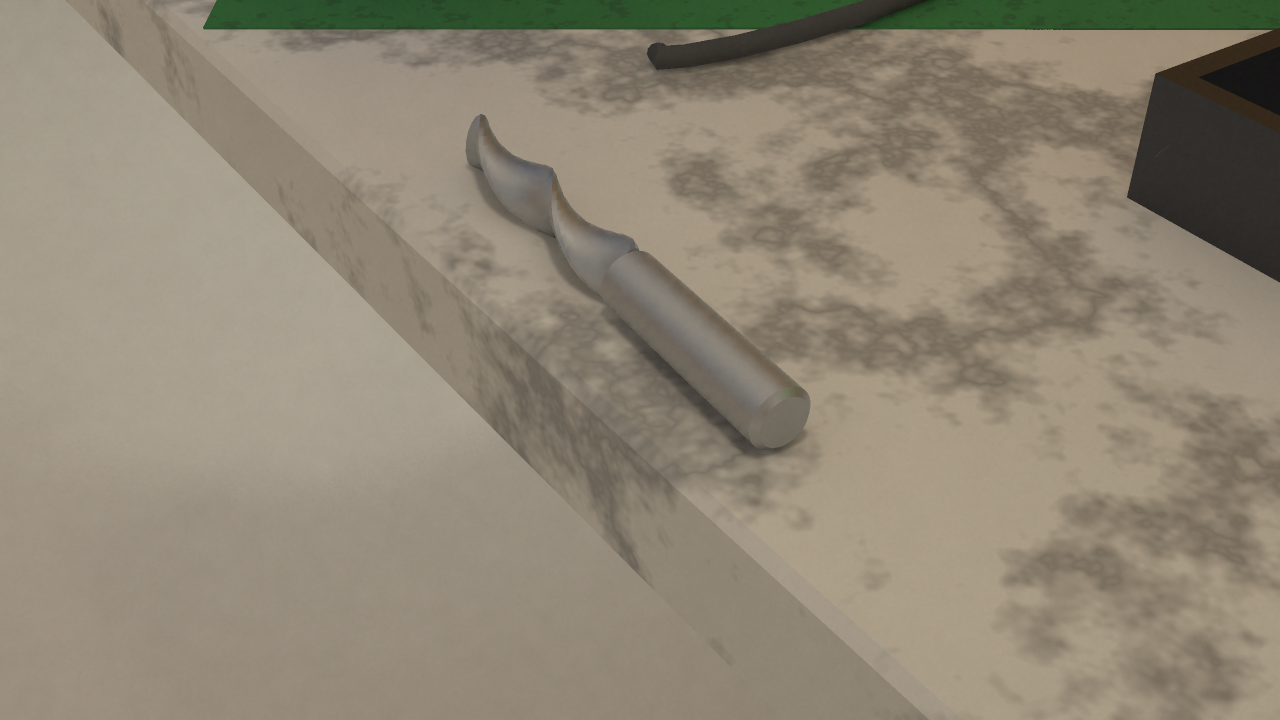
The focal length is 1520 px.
- will need to grip the drill bit, how wide is it
I need it in cm.
- 1.1cm
- What is the distance between the camera and the drill bit in cm?
- 24.3cm
